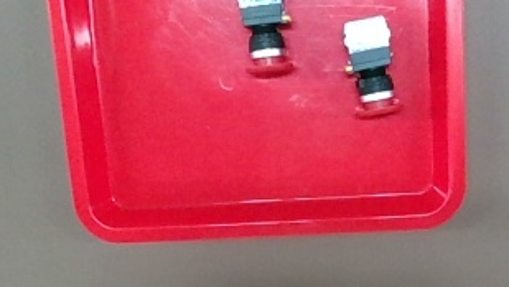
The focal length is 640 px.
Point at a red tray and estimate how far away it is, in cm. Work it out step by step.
Location: (188, 147)
Edges: (59, 83), (461, 60)
Span in pixels = √((461 - 59)² + (83 - 60)²) = 403 px
Physical span ≈ 32.8 cm
Depth = focal length · physical span / span in pixels = 640 · 32.8 / 403 = 52.1 cm
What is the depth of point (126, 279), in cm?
58.4
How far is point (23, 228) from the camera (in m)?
0.58
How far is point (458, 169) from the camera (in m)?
0.53
